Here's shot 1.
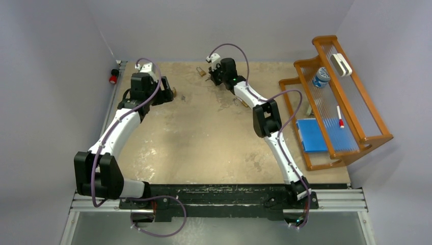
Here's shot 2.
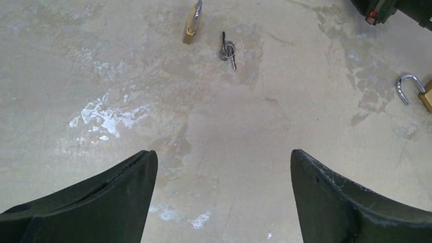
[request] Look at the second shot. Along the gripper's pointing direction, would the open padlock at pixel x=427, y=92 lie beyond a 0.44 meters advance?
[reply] No
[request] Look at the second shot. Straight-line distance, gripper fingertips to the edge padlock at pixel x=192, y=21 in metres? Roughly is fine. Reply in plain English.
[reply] Around 0.18 meters to the edge padlock at pixel x=192, y=21.
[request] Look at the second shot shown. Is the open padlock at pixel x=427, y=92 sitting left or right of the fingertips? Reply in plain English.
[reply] Going by the photo, right.
